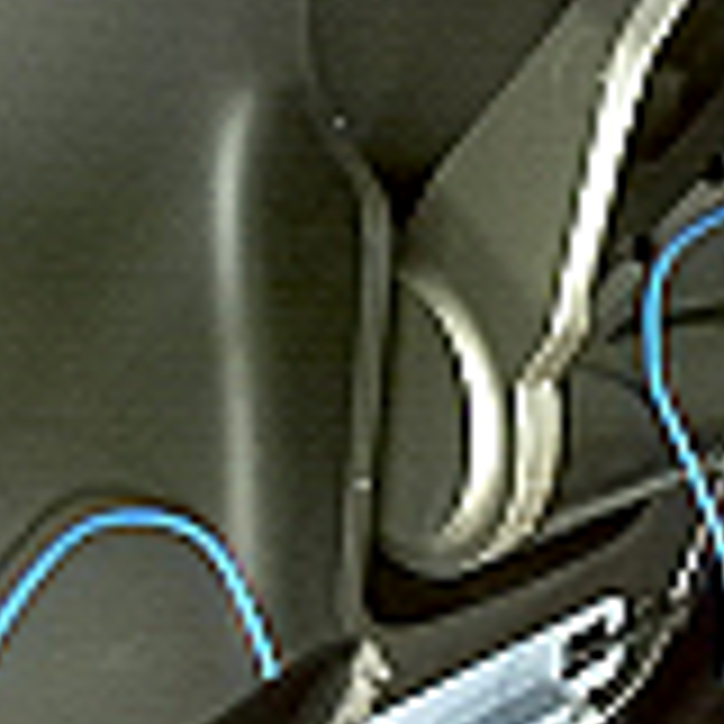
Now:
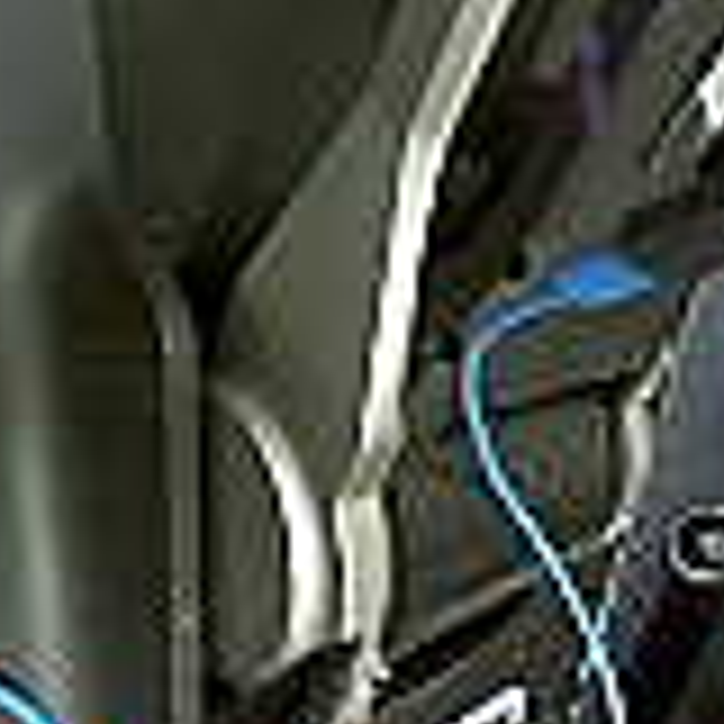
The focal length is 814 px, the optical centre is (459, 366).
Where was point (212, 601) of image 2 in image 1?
[385, 469]
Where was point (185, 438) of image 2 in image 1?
[375, 318]
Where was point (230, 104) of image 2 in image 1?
[405, 15]
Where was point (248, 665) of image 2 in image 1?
[413, 530]
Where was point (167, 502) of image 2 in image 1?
[354, 375]
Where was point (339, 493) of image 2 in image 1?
[520, 374]
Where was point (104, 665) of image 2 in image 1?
[280, 520]
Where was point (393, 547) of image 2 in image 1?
[563, 434]
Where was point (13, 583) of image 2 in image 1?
[212, 438]
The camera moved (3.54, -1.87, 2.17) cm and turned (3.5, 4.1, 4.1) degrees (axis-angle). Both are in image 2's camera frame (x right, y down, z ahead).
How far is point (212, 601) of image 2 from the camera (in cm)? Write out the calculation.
Match in image 1: (385, 469)
Lens distortion: small
Corrected for the turn = (385, 469) rotated by (-3.5, -4.1, -4.1) degrees = (334, 528)
Shift in x = 334 - 212 = 122 px
Pixels from centre = 334 - 459 = -125 px
Depth = (focal length * move right - pixels from centre * move ahead) / shift = (814 * 3.54 - (-125) * 2.17) / 122 = (2881.56 - (-271.25)) / 122 = 3152.81 / 122 = 25.8 cm
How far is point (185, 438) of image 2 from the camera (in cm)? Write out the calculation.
Match in image 1: (375, 318)
Lens distortion: small
Corrected for the turn = (375, 318) rotated by (-3.5, -4.1, -4.1) degrees = (314, 376)
Shift in x = 314 - 185 = 129 px
Pixels from centre = 314 - 459 = -145 px
Depth = (focal length * move right - pixels from centre * move ahead) / shift = (814 * 3.54 - (-145) * 2.17) / 129 = (2881.56 - (-314.65)) / 129 = 3196.21 / 129 = 24.8 cm
